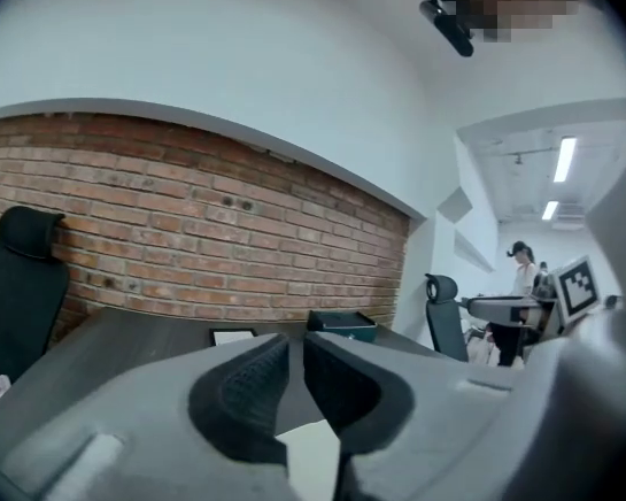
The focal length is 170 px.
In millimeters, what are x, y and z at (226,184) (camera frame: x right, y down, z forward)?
(-306, -239, 555)

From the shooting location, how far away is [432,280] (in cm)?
84.3

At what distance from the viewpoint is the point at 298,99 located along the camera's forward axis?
1.698 ft

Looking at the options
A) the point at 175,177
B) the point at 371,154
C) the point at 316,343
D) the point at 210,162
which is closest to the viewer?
the point at 316,343

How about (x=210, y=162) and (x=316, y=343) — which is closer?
(x=316, y=343)

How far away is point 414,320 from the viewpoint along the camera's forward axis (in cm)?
104.1

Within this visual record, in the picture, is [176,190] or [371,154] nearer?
[176,190]

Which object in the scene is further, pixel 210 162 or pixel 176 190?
pixel 210 162

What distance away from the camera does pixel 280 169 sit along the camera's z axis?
0.654m

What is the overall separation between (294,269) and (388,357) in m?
0.658

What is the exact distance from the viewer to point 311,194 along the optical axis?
2.415 ft

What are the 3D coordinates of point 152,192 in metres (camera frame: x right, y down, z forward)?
(-0.529, -0.196, 0.424)

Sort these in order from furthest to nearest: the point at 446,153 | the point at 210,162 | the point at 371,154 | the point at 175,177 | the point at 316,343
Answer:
the point at 446,153 > the point at 371,154 > the point at 210,162 > the point at 175,177 > the point at 316,343

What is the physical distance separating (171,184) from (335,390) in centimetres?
68.4

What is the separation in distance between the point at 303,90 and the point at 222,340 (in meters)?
0.920

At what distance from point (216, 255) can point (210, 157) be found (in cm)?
35.4

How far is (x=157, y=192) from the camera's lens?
0.434m

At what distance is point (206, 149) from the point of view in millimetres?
501

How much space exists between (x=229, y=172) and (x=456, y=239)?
2.068 m

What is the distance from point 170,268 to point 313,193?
0.629m

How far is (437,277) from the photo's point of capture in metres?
0.835

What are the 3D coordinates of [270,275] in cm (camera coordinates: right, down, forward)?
(-16.7, 9.8, 66.5)

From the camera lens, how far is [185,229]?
1.626 ft
